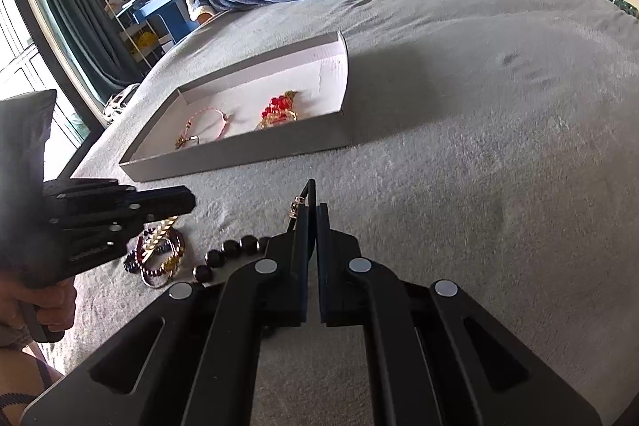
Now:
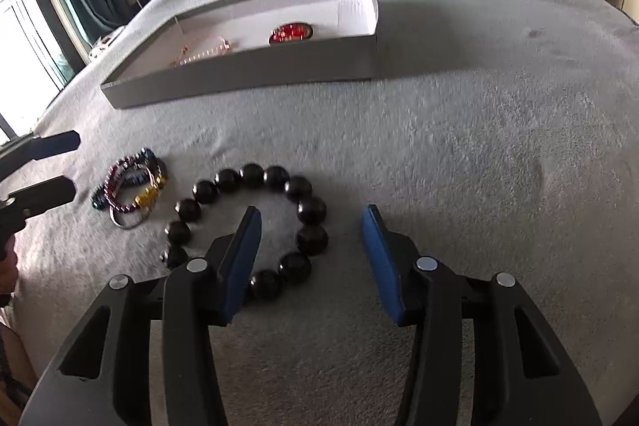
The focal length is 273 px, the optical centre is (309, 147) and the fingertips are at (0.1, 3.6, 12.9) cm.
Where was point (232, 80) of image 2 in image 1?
[231, 159]
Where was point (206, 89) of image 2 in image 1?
[210, 166]
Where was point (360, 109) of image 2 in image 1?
[335, 177]
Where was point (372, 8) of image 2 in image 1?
[346, 70]
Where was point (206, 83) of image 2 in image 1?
[209, 162]
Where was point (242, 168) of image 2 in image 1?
[241, 239]
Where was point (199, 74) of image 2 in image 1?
[202, 155]
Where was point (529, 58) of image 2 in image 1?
[502, 89]
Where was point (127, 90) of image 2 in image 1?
[143, 168]
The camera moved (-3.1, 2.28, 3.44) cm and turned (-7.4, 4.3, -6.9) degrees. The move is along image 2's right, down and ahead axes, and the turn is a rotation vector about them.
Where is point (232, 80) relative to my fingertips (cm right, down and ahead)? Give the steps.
Match in image 1: (231, 159)
Lens distortion: too large to triangulate
Depth by eye ≈ 21.1 cm
Right of the camera ≈ -6.2 cm
Down from the camera ≈ -5.4 cm
Offset = (right, down, depth) - fingertips = (-6.2, -5.4, 21.1) - (0.1, 3.6, 12.9) = (-6.3, -9.0, 8.2) cm
Between the fingers? no
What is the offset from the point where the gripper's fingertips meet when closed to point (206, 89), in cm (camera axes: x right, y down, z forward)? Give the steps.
Match in image 1: (210, 166)
Lens distortion: too large to triangulate
Depth by eye ≈ 22.0 cm
Right of the camera ≈ -8.9 cm
Down from the camera ≈ -5.1 cm
Offset = (right, down, depth) - fingertips = (-8.9, -5.1, 22.0) - (0.1, 3.6, 12.9) = (-9.0, -8.7, 9.1) cm
Between the fingers? no
